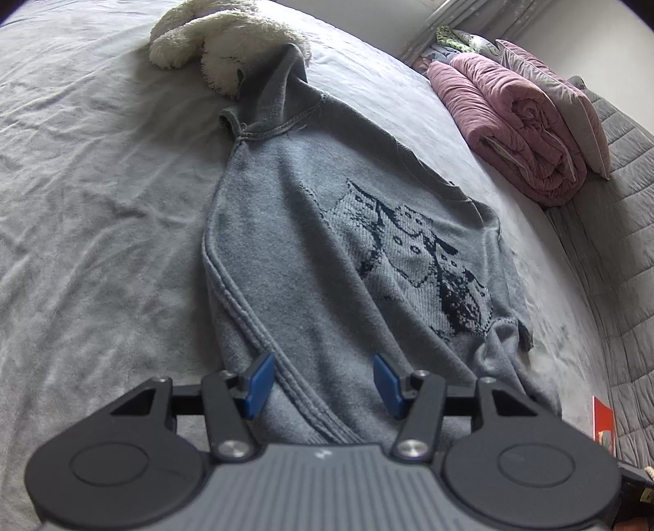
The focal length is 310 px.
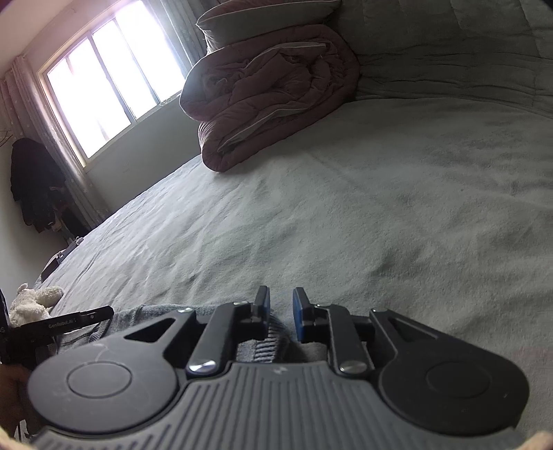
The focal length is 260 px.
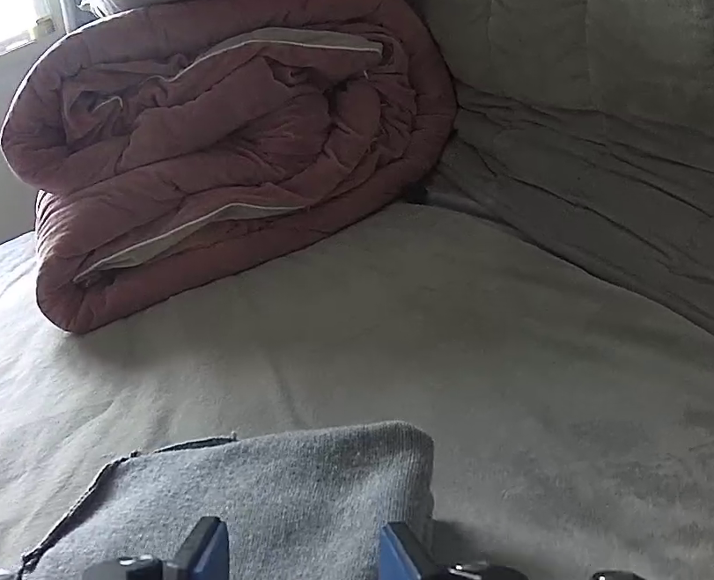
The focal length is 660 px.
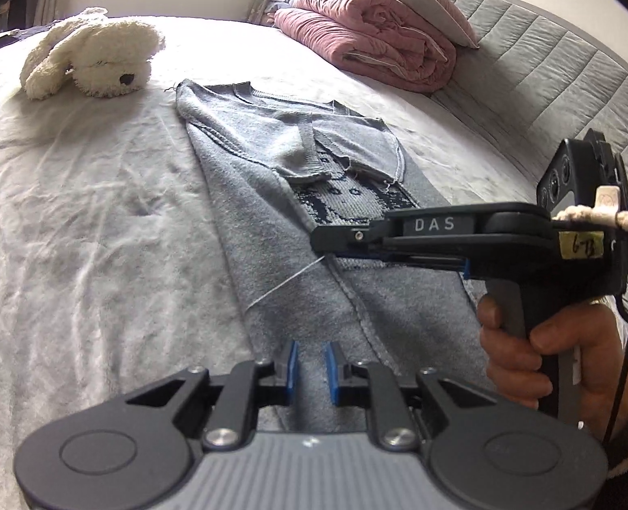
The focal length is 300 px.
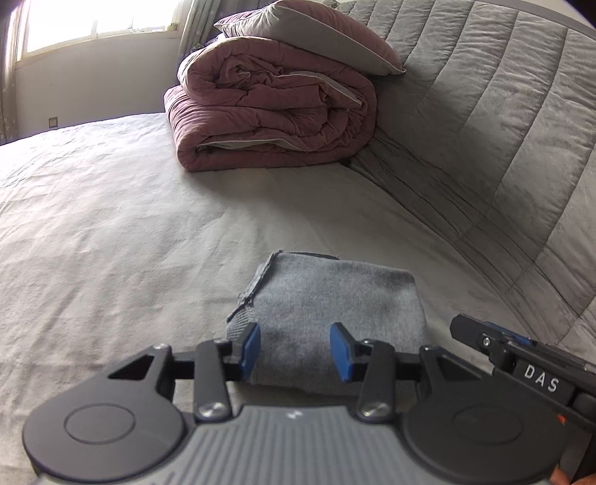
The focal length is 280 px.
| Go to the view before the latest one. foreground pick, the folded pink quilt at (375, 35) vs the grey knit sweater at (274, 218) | the grey knit sweater |
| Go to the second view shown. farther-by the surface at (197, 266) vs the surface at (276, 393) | 22.4 centimetres |
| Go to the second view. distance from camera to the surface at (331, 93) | 59.1 centimetres |
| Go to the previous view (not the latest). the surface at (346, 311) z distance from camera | 18.6 centimetres |
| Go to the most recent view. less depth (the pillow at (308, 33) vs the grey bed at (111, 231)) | the grey bed |
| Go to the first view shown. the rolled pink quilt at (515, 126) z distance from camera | 68.3 centimetres |
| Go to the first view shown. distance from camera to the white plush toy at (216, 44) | 25.7 centimetres |
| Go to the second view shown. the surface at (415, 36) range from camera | 36.7 centimetres |
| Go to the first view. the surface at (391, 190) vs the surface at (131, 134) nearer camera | the surface at (131, 134) |
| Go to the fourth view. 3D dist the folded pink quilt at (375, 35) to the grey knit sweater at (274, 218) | 90.1 centimetres |
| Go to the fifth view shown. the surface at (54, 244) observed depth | 31.5 centimetres |
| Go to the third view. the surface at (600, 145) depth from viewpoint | 47.3 centimetres |
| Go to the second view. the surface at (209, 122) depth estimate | 60.5 centimetres |
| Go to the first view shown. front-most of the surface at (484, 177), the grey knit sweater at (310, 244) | the grey knit sweater at (310, 244) |
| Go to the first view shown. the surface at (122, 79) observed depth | 23.6 centimetres |
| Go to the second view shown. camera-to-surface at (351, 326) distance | 7.8 centimetres |
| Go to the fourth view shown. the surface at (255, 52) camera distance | 62.8 centimetres |
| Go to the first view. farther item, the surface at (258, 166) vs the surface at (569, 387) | the surface at (569, 387) |
